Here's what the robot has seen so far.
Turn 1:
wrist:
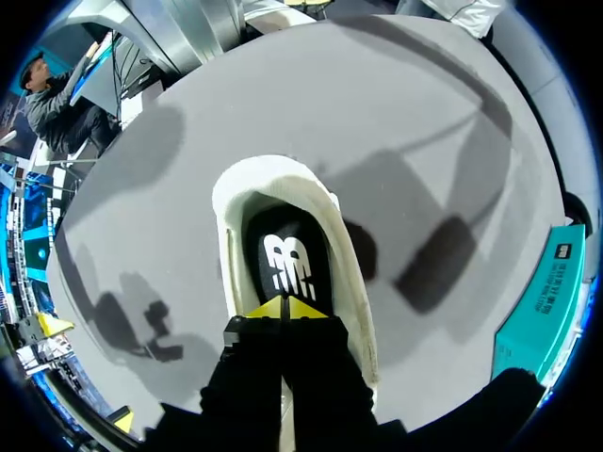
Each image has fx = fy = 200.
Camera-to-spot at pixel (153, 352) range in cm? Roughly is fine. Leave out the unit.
19
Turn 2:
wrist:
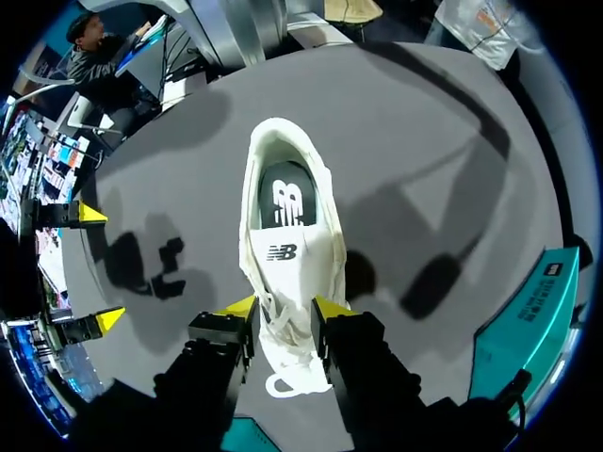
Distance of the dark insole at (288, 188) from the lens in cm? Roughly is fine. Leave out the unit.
21
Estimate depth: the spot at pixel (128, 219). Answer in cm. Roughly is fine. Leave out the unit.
28
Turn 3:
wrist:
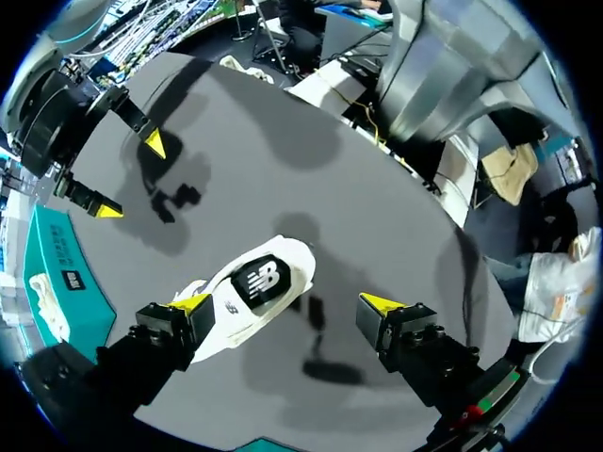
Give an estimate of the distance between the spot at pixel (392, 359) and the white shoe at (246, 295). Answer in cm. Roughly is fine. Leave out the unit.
22
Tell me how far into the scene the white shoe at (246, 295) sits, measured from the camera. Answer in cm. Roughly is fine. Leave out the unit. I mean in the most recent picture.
25
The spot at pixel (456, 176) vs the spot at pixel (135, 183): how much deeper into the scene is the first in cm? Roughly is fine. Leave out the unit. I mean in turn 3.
27
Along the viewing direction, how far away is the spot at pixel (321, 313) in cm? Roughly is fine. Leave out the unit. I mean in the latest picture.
29
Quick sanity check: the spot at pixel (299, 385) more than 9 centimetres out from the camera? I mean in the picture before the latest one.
Yep.
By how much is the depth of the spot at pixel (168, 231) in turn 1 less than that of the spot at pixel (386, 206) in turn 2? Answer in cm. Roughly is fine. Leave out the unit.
4
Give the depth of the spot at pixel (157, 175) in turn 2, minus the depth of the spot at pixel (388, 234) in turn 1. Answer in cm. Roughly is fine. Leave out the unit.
10
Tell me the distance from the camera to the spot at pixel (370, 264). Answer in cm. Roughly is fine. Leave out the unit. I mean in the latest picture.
30
